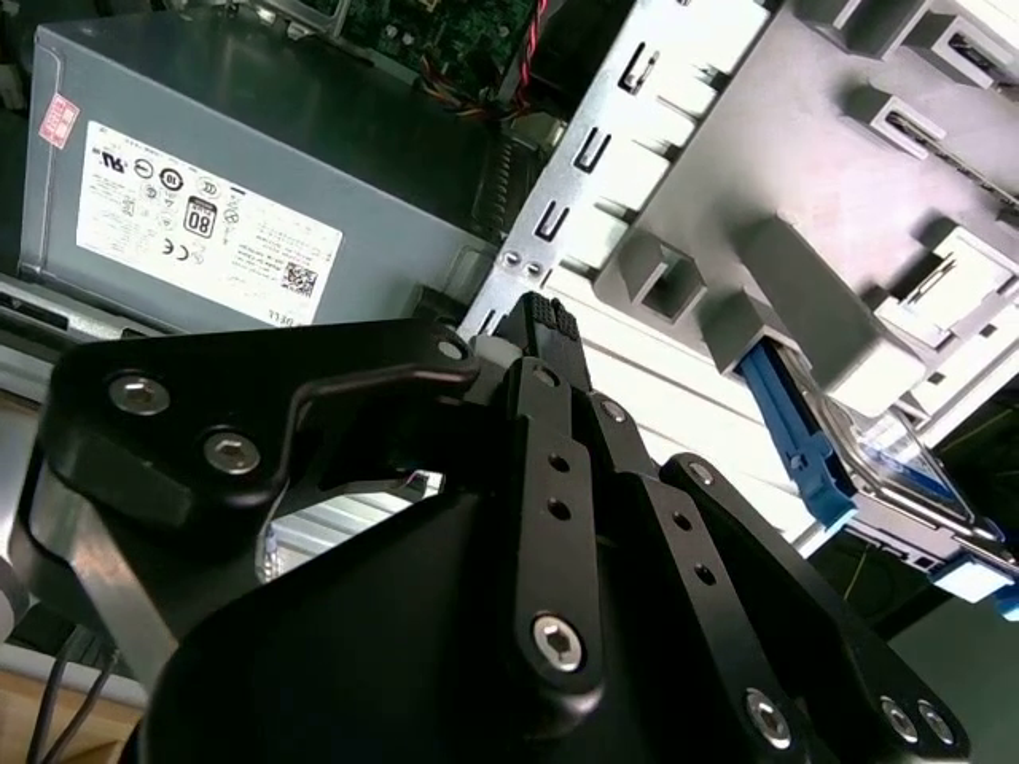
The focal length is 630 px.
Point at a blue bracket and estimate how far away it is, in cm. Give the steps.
Pixel: (808, 454)
Edges: (777, 449), (819, 426)
Span in pixels = √((819 − 777)² + (449 − 426)²) = 48 px
Physical span ≈ 2.1 cm
Depth = focal length × physical span ÷ span in pixels = 630 × 2.1 ÷ 48 = 27.6 cm
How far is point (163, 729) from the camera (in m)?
0.049
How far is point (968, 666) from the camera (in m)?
1.622
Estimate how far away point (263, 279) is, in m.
0.206
